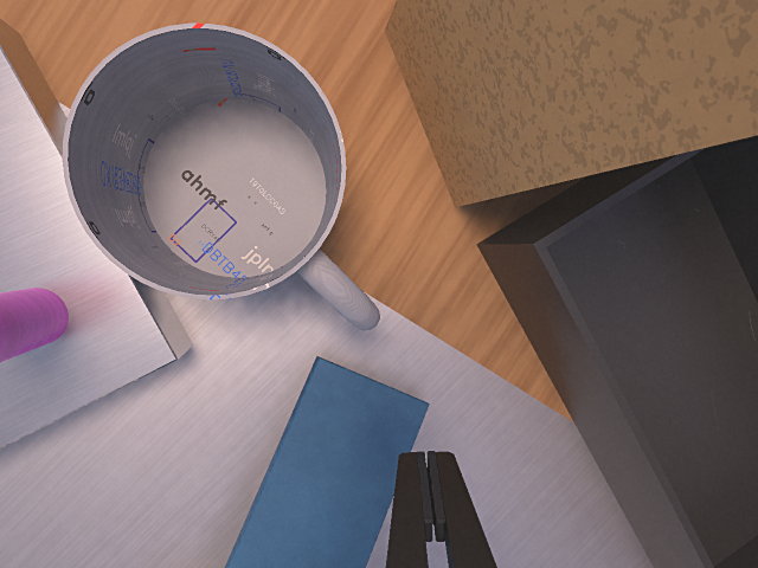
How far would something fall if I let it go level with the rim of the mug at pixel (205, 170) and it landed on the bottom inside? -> Approx. 6 centimetres
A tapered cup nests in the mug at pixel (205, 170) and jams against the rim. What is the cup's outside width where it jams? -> Approx. 7 centimetres
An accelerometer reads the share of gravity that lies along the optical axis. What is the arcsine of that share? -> Approx. 80 deg
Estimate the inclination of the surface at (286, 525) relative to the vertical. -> Approx. 80 deg
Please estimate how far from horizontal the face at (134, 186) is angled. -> Approx. 88 deg
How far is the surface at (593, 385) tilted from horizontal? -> Approx. 90 deg
